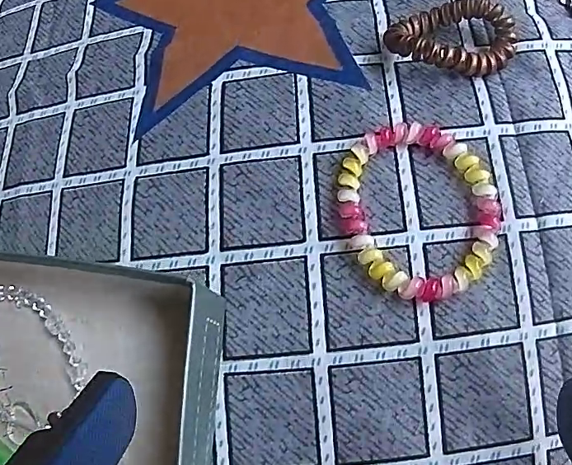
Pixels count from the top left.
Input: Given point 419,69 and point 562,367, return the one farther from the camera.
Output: Point 419,69
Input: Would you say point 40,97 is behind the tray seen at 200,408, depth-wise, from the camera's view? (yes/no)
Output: Yes
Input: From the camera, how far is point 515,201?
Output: 189 mm
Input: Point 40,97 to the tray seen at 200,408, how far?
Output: 181 mm
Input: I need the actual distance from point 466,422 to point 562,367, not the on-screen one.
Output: 43 mm
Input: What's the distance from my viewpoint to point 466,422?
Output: 168 mm
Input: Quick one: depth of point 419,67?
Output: 216 mm
